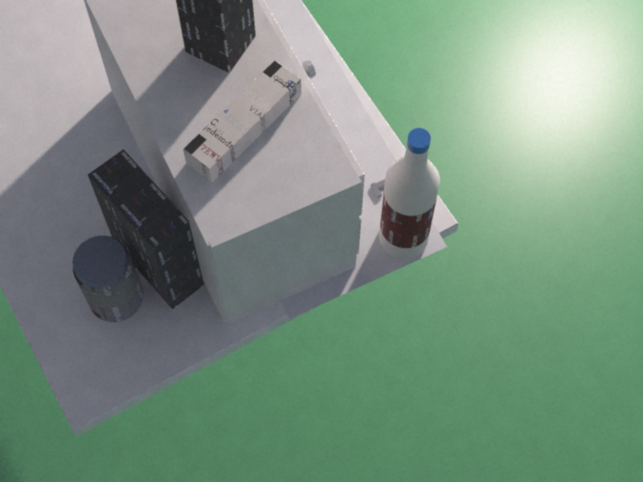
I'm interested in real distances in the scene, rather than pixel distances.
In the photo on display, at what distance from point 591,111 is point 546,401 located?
0.707 metres

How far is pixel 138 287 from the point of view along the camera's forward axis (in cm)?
164.3

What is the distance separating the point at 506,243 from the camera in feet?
8.029

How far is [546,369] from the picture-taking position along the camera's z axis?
7.634 ft

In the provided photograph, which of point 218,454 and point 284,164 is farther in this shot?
point 218,454

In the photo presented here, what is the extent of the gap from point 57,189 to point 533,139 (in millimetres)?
1201

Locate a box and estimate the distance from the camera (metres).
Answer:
(148,227), 1.496 metres

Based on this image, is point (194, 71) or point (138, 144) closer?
point (194, 71)

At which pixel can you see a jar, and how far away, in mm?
(108, 278), 1553 mm

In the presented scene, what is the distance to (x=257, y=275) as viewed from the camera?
5.146 feet

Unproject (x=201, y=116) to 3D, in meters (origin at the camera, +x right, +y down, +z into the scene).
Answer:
(-0.161, -0.167, 1.509)

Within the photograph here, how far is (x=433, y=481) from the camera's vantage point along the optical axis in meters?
2.228

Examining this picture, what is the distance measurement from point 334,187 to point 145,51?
13.17 inches

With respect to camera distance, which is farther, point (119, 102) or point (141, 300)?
point (119, 102)

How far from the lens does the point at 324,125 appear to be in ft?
4.930

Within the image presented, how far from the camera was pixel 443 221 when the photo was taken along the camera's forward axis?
174.7cm

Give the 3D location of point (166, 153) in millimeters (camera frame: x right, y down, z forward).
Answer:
(-203, -115, 1484)

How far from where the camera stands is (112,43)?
61.32 inches

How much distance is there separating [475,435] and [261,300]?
2.598 ft
